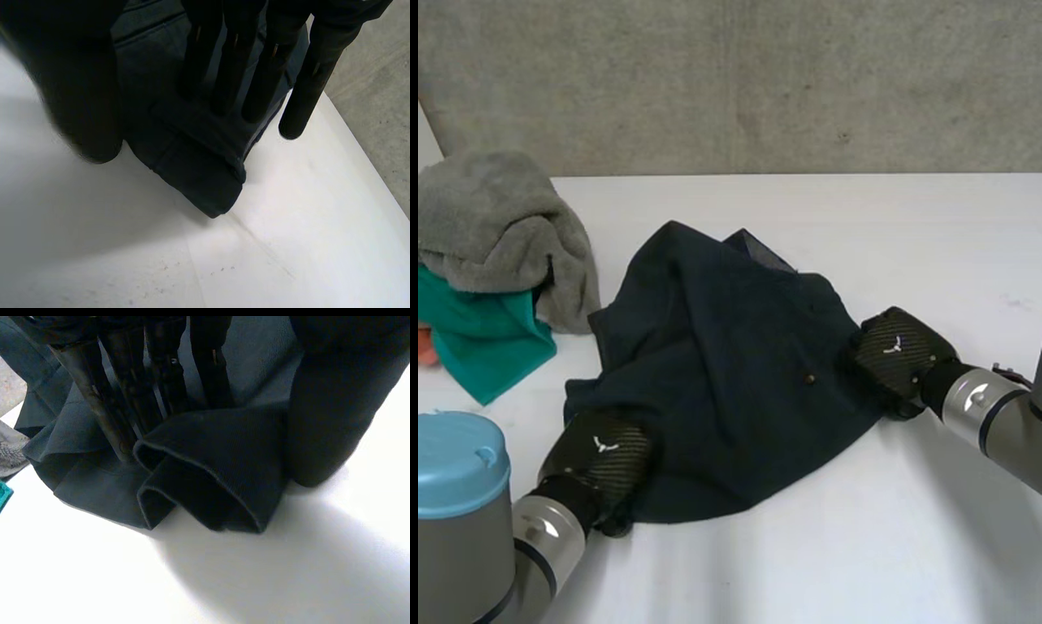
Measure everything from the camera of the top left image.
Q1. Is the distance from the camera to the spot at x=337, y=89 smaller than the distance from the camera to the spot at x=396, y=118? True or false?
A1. False

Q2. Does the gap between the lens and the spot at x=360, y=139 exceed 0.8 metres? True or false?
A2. False

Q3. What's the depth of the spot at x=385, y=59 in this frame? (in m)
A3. 0.530 metres

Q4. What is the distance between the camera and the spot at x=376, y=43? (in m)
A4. 0.544 metres

